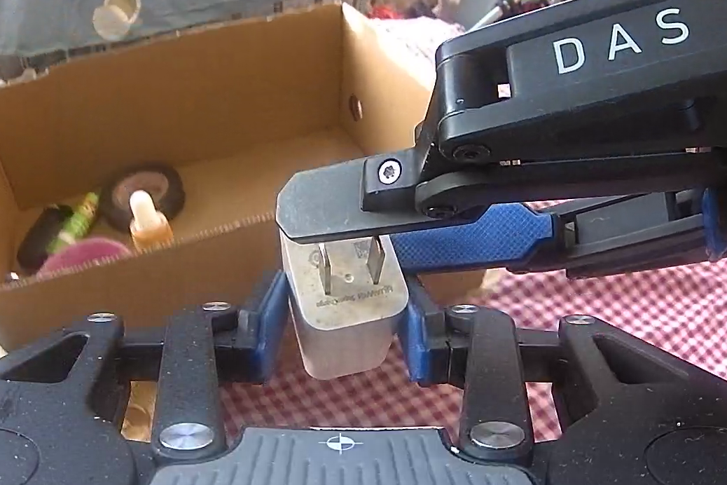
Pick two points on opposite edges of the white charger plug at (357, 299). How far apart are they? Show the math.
Real span ~ 2.8 cm
Edges: (292, 312), (408, 290)
Span in the image = sqrt((408 - 292)**2 + (312 - 290)**2) = 118 px
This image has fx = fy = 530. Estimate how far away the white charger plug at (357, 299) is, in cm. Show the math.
Depth = focal length * real span / span in the image = 530 * 2.8 / 118 = 12.6 cm
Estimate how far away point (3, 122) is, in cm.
32.5
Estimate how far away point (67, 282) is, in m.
0.176
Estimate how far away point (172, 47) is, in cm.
35.3
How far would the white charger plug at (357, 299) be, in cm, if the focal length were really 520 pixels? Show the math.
Depth = focal length * real span / span in the image = 520 * 2.8 / 118 = 12.3 cm
